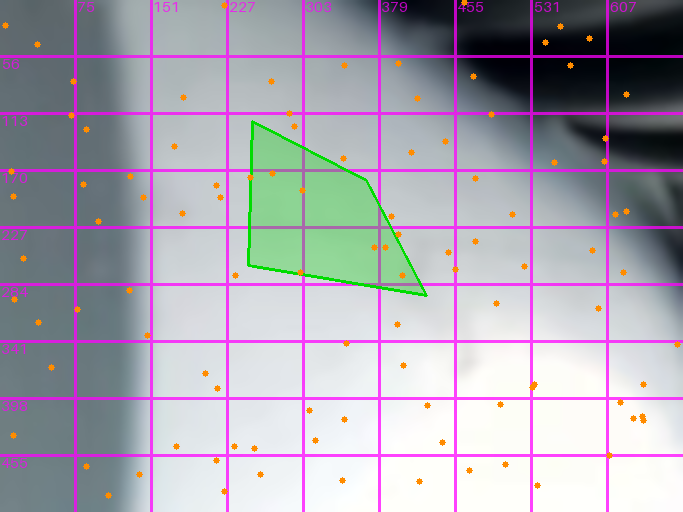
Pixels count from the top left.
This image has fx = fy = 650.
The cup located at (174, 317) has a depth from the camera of 4.6cm.
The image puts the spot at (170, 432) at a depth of 4.6cm.
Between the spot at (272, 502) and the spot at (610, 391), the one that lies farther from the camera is the spot at (610, 391).
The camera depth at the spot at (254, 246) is 4.9cm.
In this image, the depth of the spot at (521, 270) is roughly 6.2cm.
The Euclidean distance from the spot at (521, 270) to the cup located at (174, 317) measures 3.2cm.
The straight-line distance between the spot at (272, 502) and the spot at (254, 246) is 1.9cm.
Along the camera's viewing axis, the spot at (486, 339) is 6.0cm out.
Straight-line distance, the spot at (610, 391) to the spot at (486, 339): 1.9cm.
